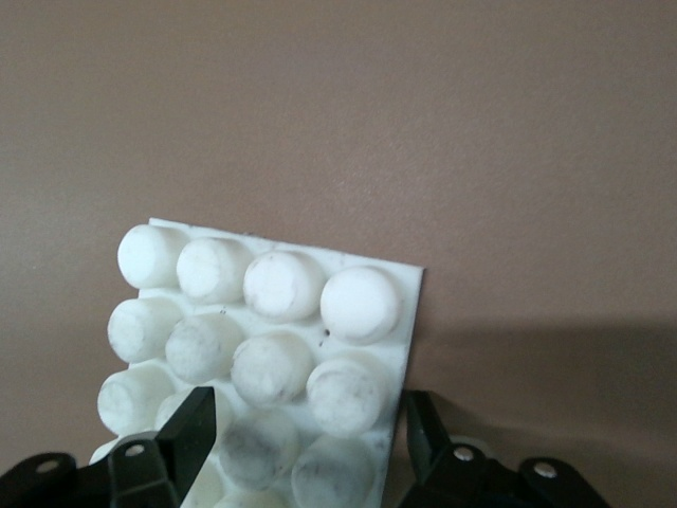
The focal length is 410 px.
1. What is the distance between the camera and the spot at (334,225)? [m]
0.164
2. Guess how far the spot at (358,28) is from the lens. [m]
0.163
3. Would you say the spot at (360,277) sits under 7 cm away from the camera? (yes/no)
No.
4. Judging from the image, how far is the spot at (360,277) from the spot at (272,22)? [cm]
12.0
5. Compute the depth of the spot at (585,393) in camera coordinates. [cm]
13.3
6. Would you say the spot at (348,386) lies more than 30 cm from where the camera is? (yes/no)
No.
